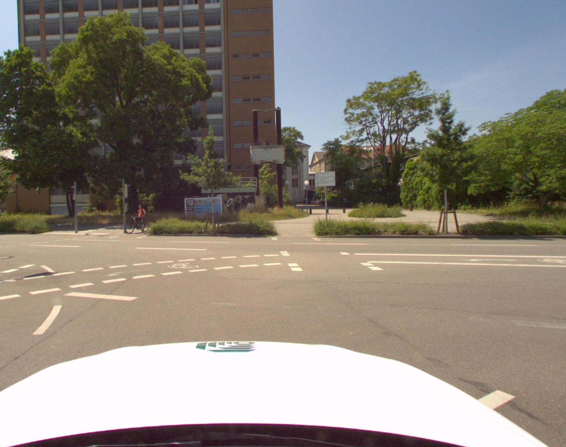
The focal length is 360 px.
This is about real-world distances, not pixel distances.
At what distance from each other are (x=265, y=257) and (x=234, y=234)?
8.75 meters

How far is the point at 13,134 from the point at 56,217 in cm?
1178

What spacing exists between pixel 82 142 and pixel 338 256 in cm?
2565

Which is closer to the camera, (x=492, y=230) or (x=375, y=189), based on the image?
(x=492, y=230)

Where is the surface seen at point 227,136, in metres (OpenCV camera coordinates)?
(-9.32, -14.09, 57.25)

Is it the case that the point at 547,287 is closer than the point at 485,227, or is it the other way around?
the point at 547,287

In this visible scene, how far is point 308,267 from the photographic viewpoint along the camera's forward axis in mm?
9560

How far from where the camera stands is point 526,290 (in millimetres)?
7256

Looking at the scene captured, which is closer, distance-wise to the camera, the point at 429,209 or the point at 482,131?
the point at 482,131

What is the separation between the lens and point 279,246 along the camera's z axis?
14894 mm

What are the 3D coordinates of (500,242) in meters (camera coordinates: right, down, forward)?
(8.60, 0.70, 16.55)

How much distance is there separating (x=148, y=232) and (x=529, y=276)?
18.5 m

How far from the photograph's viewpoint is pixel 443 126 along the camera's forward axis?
62.0 ft

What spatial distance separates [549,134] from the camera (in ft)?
75.5

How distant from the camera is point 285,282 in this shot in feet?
24.5

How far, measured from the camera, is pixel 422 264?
33.8 ft

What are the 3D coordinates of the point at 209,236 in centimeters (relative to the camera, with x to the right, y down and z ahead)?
(-430, 72, 2001)

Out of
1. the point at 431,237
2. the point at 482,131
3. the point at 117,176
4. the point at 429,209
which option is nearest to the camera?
the point at 431,237

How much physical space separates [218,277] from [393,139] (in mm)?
45814

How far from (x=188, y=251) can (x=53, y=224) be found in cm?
2467

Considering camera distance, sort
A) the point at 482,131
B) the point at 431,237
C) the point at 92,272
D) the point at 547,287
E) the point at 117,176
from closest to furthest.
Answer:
the point at 547,287 < the point at 92,272 < the point at 431,237 < the point at 482,131 < the point at 117,176

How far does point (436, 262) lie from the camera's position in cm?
1070

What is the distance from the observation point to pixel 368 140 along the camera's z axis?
2068 inches
